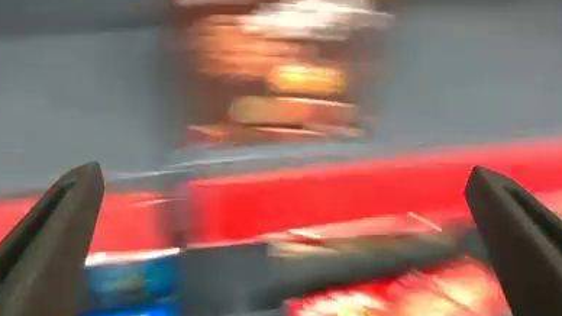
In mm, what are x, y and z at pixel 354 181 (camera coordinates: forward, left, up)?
(268, -40, -14)

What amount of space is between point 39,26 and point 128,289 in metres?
0.34

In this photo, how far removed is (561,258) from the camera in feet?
0.31

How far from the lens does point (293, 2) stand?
209mm

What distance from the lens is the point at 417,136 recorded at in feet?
0.91

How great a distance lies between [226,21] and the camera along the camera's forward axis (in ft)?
0.70

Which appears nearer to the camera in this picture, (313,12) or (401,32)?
(313,12)

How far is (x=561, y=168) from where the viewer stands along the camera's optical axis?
288mm

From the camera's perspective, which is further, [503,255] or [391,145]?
[391,145]

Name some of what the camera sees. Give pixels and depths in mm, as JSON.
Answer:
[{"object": "red edge strip", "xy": [374, 202], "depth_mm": 275}, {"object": "blurred brown box", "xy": [286, 41], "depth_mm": 223}]

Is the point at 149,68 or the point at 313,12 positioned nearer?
the point at 313,12

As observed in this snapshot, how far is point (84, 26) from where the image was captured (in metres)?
0.34

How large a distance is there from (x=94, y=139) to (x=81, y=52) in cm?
8.6

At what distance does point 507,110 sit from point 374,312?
0.29 m

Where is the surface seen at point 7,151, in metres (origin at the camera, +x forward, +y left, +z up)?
(0.261, 0.155, 0.004)

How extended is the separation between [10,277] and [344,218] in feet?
0.69

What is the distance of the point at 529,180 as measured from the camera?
28.6cm

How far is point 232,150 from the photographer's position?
0.27 m
